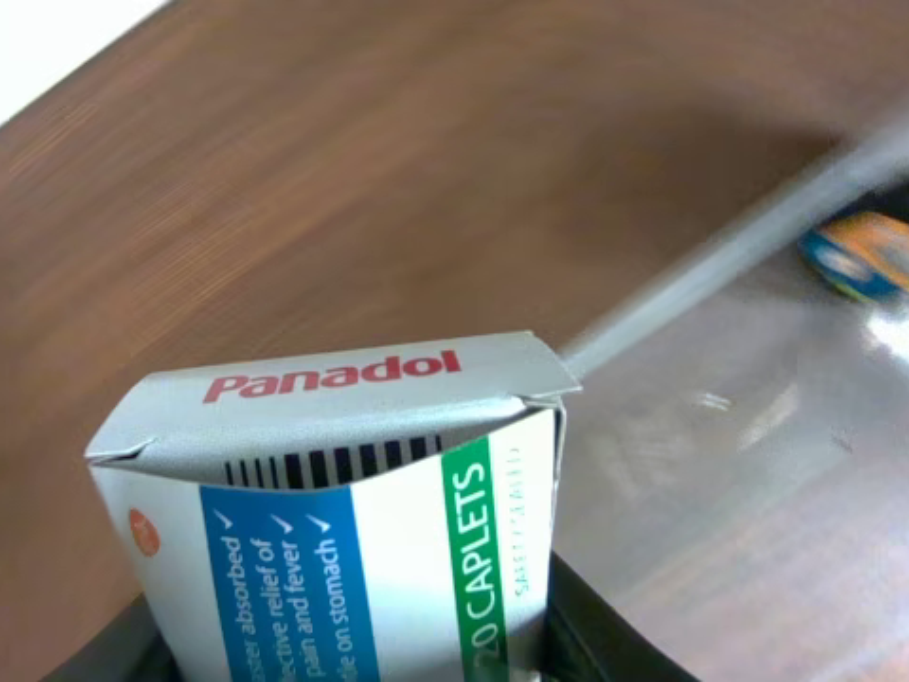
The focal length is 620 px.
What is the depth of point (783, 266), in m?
0.301
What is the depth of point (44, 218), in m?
0.334
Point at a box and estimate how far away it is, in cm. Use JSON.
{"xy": [328, 482], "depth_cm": 6.3}
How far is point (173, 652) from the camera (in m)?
0.065
